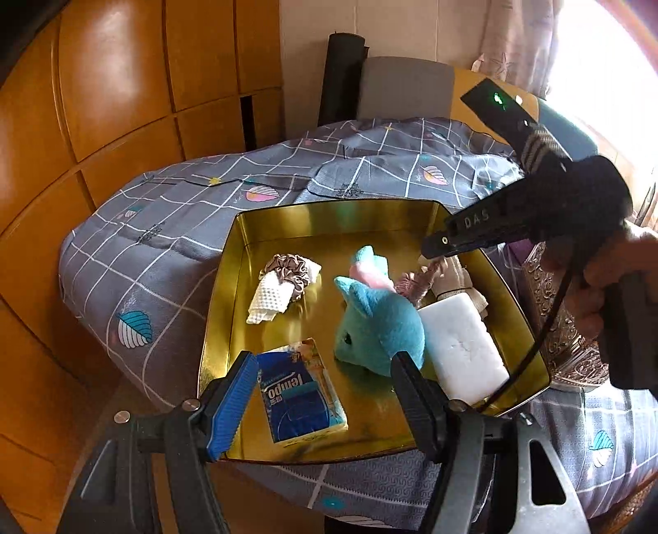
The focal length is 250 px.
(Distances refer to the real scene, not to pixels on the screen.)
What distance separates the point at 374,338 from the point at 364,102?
3.459ft

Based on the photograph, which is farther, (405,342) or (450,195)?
(450,195)

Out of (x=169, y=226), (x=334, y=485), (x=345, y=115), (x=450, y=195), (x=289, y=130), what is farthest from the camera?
(x=289, y=130)

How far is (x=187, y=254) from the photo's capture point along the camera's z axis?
325 millimetres

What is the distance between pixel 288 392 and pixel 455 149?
76.4 centimetres

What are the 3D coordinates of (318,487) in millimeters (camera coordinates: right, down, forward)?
(-4, 157, 152)

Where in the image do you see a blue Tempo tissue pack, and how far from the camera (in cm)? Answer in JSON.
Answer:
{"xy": [300, 394], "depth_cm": 16.5}

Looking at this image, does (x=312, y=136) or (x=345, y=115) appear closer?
(x=312, y=136)

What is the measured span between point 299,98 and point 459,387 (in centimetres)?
150.4

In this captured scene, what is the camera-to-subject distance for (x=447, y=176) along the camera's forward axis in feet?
1.61

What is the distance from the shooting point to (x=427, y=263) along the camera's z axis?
0.900 ft

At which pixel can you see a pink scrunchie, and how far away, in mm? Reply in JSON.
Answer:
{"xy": [415, 284], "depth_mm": 241}

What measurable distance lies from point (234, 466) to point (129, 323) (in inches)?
8.25

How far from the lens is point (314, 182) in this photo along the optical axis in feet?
1.40

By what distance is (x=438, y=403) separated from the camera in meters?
0.07

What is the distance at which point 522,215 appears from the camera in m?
0.09

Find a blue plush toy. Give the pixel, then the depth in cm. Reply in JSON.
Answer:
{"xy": [378, 325], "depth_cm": 16.0}

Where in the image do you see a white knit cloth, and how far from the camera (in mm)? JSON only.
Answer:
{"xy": [271, 299], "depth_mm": 214}

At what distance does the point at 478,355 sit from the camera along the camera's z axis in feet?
0.57

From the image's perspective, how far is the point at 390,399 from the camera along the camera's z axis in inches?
7.65

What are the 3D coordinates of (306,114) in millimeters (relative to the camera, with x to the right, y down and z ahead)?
(-92, -973, 1186)

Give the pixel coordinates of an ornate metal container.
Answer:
(563, 341)

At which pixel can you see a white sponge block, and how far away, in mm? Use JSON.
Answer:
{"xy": [464, 349], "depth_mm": 182}
